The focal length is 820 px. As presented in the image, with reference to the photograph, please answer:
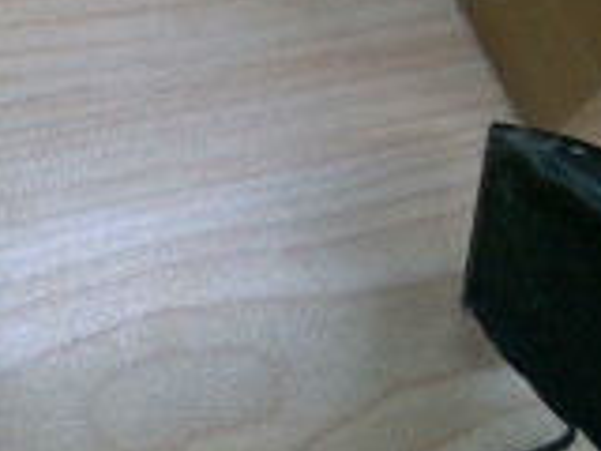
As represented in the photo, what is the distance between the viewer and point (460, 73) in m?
0.135

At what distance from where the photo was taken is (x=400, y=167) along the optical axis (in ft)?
0.412

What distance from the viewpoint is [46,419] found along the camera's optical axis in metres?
0.098

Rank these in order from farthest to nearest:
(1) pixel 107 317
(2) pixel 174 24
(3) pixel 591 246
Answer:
(2) pixel 174 24 → (1) pixel 107 317 → (3) pixel 591 246

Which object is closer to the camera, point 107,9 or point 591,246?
point 591,246

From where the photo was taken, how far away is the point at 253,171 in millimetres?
119

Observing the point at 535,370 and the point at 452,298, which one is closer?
the point at 535,370

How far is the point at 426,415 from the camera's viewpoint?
11.0 cm

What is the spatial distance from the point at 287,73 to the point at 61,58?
3.5 cm

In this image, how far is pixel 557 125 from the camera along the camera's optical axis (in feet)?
0.420

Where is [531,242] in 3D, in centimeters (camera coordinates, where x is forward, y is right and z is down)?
(9.1, 2.2, 0.1)

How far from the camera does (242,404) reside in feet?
0.345

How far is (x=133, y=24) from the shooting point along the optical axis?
4.91 inches

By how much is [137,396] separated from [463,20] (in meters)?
0.081

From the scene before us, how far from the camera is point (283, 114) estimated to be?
0.408 feet

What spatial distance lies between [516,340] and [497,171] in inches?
0.71

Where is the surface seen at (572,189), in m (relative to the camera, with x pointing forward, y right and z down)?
(0.085, 0.025, -0.004)

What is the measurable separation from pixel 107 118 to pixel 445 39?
56 millimetres

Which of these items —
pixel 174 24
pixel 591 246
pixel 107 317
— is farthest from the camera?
pixel 174 24

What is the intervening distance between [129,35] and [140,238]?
0.113 ft

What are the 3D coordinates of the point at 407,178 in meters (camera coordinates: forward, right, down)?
(0.125, 0.015, -0.007)

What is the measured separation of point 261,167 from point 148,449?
43mm

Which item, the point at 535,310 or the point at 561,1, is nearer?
the point at 535,310
